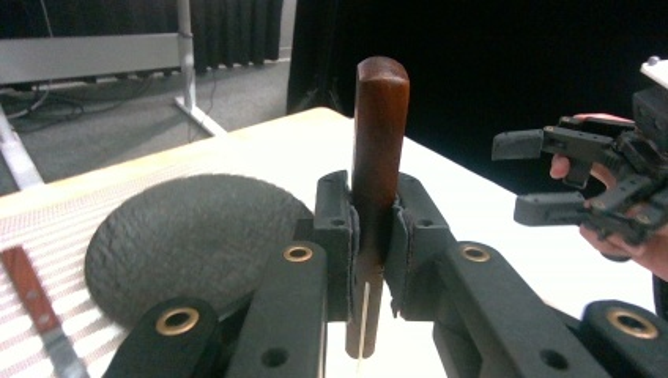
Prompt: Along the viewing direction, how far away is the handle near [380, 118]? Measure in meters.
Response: I'd estimate 0.080 meters.

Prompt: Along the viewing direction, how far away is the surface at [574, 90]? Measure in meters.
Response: I'd estimate 0.819 meters.

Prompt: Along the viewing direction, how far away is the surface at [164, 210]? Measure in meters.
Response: I'd estimate 0.349 meters.

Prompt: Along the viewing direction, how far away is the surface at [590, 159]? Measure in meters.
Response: I'd estimate 0.267 meters.

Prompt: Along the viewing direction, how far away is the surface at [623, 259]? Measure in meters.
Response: I'd estimate 0.298 meters.

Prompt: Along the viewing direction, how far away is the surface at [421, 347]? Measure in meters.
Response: I'd estimate 0.294 meters.

